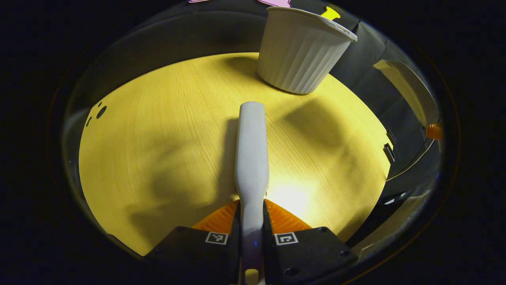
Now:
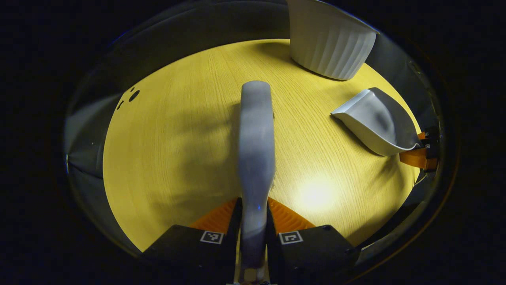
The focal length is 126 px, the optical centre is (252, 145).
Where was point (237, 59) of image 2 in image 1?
[205, 74]
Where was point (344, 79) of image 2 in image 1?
[307, 93]
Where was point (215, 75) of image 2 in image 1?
[184, 92]
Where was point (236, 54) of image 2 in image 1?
[204, 69]
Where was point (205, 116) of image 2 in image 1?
[176, 135]
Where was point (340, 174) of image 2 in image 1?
[310, 179]
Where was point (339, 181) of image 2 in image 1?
[310, 186]
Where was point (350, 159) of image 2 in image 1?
[316, 165]
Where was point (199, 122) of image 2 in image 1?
[171, 142]
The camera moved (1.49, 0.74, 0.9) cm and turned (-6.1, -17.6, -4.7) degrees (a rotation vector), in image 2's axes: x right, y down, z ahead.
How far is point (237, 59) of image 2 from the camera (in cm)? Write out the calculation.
Match in image 1: (205, 74)
Lens distortion: too large to triangulate
Estimated depth: about 22.7 cm
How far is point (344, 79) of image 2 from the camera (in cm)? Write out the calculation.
Match in image 1: (307, 93)
Lens distortion: too large to triangulate
Estimated depth: about 17.9 cm
